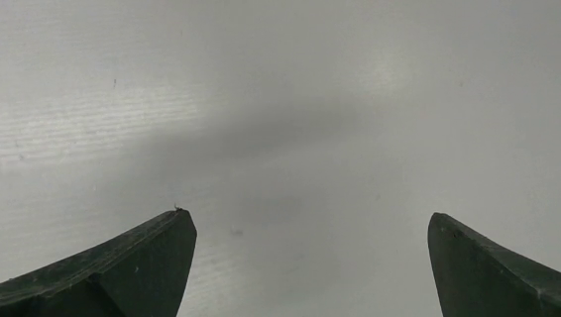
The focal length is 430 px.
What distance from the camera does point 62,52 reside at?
0.268 meters

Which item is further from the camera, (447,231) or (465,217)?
(465,217)

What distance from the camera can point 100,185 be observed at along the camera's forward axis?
0.904 feet

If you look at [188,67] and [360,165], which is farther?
[360,165]

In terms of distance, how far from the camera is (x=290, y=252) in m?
0.308

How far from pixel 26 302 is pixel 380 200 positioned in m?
0.277

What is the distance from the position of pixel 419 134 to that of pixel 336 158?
7.3 cm

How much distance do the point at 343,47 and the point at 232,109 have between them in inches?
3.67

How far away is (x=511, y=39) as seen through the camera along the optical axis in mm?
350

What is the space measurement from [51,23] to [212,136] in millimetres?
112

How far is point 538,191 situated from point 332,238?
20.2cm

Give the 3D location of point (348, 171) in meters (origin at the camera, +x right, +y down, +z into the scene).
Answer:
(0.051, 0.010, 0.317)

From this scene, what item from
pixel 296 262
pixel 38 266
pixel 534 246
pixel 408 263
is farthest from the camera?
pixel 534 246

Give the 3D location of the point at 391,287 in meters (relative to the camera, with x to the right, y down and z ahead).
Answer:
(0.088, 0.102, 0.330)

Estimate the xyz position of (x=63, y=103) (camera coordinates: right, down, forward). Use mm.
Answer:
(-128, -32, 269)

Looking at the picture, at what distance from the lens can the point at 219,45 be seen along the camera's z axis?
290mm

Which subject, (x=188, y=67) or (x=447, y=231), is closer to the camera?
(x=447, y=231)

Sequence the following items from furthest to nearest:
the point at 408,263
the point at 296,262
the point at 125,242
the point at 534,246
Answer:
the point at 534,246
the point at 408,263
the point at 296,262
the point at 125,242

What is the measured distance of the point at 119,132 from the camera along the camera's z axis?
27.7 cm

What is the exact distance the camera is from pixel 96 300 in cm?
9.0

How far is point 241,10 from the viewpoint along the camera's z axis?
29.3cm

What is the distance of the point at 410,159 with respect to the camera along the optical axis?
330mm

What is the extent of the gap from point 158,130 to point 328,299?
0.171m
